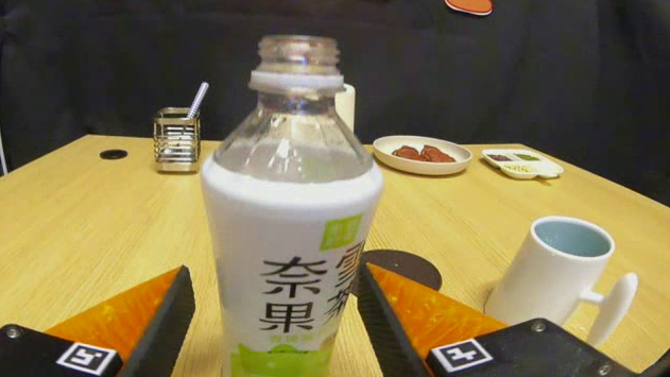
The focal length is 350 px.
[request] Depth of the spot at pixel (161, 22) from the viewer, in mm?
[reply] 610 mm
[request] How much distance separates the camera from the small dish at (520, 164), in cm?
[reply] 62 cm
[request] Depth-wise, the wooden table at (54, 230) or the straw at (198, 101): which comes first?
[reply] the wooden table
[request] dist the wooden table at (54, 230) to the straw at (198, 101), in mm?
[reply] 331 mm
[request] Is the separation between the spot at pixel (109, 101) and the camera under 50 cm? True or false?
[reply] false
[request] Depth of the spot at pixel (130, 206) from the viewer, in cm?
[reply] 36 cm
